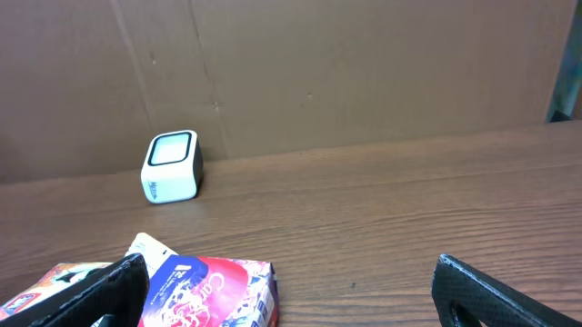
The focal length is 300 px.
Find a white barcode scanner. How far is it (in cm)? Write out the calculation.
Position in the image: (171, 165)
Opposite edges: (141, 171), (201, 162)
Apparent span = √((201 - 141)² + (171 - 162)²) = 61 px
Actual span ≈ 10.3 cm
Distance from the camera = focal length · actual span / apparent span = 300 · 10.3 / 61 = 50.7 cm
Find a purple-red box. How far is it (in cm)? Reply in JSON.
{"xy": [214, 291], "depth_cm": 25.2}
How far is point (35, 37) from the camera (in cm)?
57.0
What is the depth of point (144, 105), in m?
0.623
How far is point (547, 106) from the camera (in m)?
0.598
